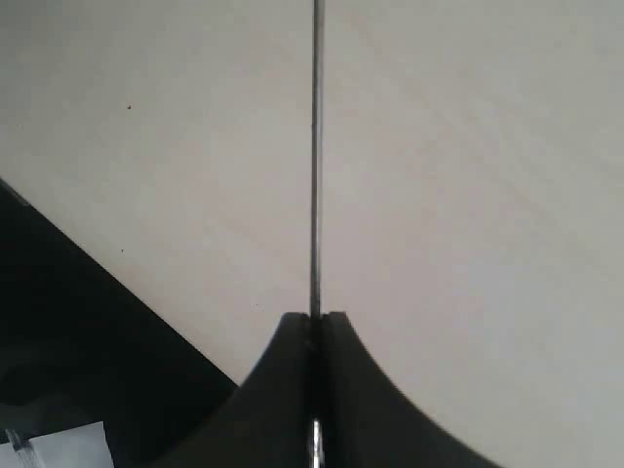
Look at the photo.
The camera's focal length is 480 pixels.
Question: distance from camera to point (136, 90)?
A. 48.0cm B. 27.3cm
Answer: B.

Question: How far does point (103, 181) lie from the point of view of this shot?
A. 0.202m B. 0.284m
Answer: B.

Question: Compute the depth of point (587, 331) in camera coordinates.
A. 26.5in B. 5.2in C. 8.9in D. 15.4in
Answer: C.

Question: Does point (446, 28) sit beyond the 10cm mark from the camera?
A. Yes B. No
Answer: A.

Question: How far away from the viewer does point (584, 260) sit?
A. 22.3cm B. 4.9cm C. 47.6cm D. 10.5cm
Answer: A.

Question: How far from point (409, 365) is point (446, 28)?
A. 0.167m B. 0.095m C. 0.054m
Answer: A.

